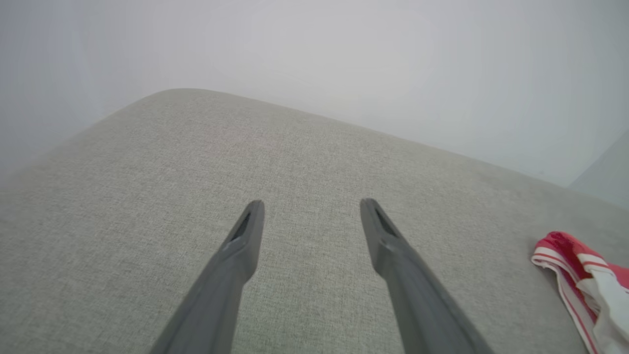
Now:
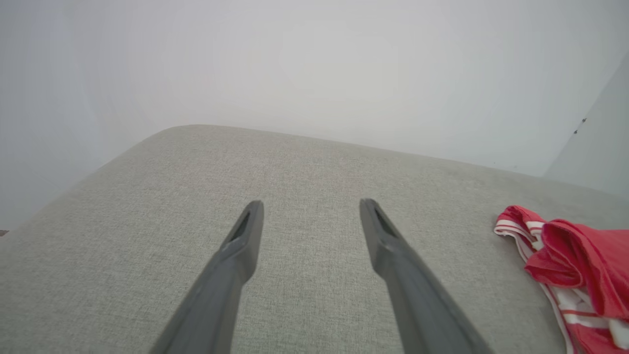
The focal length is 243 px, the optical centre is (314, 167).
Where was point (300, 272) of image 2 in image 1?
[307, 302]
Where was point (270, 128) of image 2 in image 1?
[279, 100]
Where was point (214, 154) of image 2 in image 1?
[213, 129]
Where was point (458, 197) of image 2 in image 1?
[494, 211]
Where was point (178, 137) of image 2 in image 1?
[173, 103]
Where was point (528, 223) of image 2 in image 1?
[581, 256]
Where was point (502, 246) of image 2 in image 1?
[545, 281]
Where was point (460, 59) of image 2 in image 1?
[508, 44]
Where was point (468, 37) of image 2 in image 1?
[522, 18]
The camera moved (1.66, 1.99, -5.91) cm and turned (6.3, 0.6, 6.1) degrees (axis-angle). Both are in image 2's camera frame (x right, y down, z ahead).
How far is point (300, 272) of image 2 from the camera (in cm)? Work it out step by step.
Match in image 1: (307, 302)
Lens distortion: small
With the camera's turn undone = (307, 302) rotated by (-6.3, -0.6, -6.1) degrees = (321, 339)
Shift in y = 339 - 272 = 67 px
Pixels from centre = 339 - 167 = 172 px
Depth = (focal length * move down - pixels from centre * move ahead) / shift = (243 * 1.99 - 172 * (-5.91)) / 67 = (483.57 - (-1016.52)) / 67 = 1500.09 / 67 = 22.4 cm
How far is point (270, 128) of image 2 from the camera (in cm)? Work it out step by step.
Match in image 1: (279, 100)
Lens distortion: small
With the camera's turn undone = (279, 100) rotated by (-6.3, -0.6, -6.1) degrees = (272, 132)
Shift in y = 132 - 128 = 4 px, too small to triangulate
Estimated depth: about 67.3 cm
